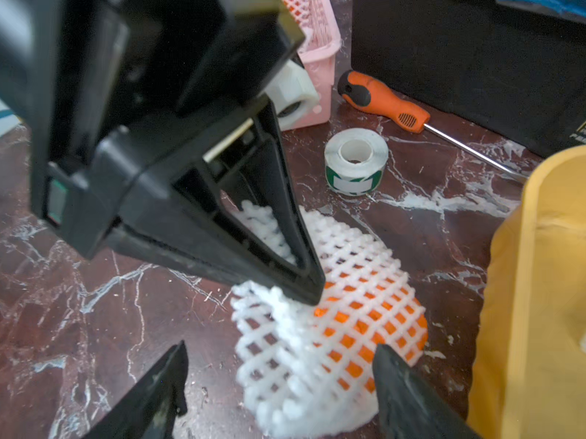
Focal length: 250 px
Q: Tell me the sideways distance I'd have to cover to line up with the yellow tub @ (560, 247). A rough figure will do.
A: Right 199 mm
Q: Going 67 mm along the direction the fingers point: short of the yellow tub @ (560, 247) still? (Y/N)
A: Y
